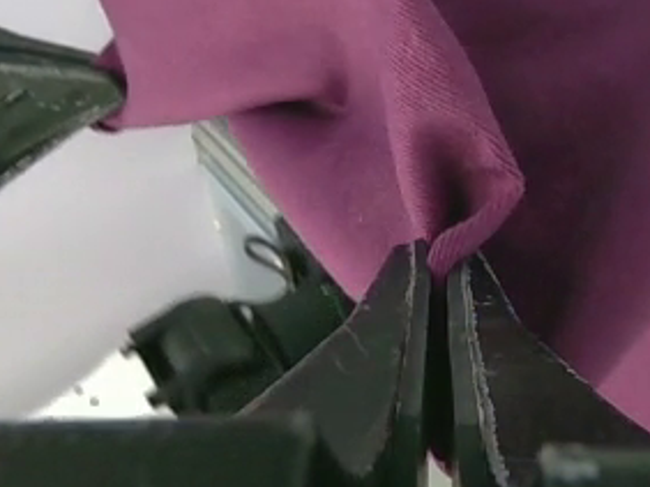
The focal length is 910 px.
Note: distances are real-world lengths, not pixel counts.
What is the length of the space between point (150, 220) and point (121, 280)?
7.0 centimetres

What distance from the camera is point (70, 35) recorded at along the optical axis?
2.580 feet

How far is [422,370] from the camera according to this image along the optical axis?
0.096m

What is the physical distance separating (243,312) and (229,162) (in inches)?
8.01

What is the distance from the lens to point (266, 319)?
661 millimetres

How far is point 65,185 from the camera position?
34.20 inches

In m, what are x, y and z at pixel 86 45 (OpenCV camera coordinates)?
(-0.203, -0.171, 0.797)

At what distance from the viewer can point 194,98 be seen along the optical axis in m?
0.257

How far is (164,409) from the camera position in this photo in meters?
0.604

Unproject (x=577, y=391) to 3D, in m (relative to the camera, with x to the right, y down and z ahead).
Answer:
(0.024, 0.014, 0.085)

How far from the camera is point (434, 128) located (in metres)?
0.135

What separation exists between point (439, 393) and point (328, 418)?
2.5 centimetres

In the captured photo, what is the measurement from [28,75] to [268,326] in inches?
13.84

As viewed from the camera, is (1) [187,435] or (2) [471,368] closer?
(1) [187,435]

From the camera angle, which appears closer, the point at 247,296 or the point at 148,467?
the point at 148,467

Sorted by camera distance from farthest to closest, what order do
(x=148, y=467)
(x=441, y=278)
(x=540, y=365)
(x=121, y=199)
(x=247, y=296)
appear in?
(x=247, y=296)
(x=121, y=199)
(x=441, y=278)
(x=540, y=365)
(x=148, y=467)

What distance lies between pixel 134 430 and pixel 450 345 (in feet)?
0.223

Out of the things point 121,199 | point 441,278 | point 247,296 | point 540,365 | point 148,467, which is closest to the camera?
point 148,467

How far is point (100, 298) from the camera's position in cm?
95.1

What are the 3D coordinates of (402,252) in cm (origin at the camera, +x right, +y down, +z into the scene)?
(1.2, 0.1, 13.7)

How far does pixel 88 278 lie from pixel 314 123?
76.7 centimetres

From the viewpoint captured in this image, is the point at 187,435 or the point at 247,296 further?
the point at 247,296

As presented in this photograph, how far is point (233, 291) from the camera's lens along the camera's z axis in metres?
1.031
